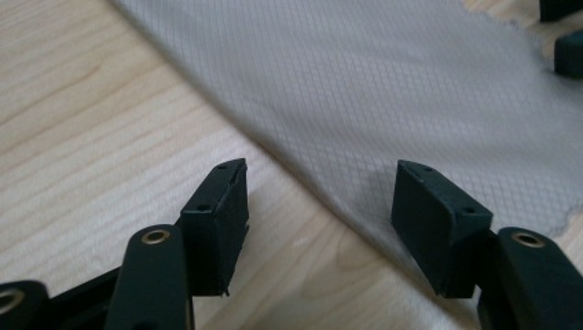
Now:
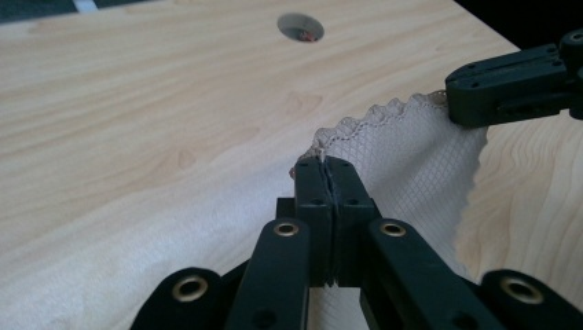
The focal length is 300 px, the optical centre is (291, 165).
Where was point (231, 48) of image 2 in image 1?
out of view
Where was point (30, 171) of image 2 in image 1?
out of view
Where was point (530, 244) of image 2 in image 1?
out of view
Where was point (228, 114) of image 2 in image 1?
out of view
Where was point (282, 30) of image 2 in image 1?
out of view
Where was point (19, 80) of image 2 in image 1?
out of view
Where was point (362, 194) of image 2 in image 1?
on the gripper
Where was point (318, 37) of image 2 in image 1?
out of view
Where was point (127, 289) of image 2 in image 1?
out of view
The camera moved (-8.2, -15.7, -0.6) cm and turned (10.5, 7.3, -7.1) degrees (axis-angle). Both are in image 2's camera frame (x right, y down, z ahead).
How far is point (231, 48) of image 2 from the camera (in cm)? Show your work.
In image 1: out of view, so can't triangulate
Estimated depth ≈ 27.1 cm
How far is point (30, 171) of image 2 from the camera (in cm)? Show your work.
In image 1: out of view, so can't triangulate
Estimated depth ≈ 17.9 cm
